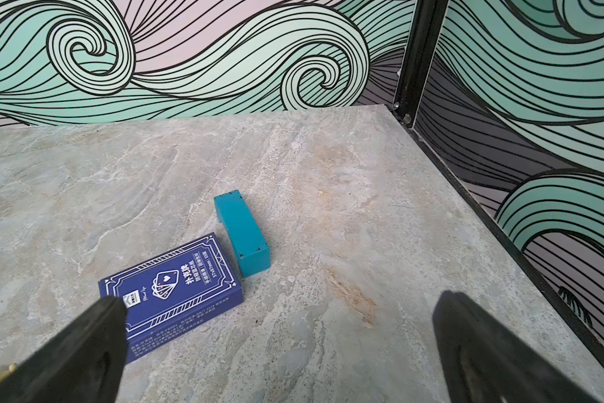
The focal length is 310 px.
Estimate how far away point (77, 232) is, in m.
0.311
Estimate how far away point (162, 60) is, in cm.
45.0
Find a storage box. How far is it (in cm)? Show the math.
Pixel: (183, 287)
Edges: (152, 258), (186, 331)
Size in pixels = sqrt((186 - 152)^2 + (331 - 258)^2) = 81 px
Physical size: about 6.2 cm
Depth = focal length * physical size / size in pixels = 310 * 6.2 / 81 = 23.7 cm
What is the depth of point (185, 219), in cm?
32.3
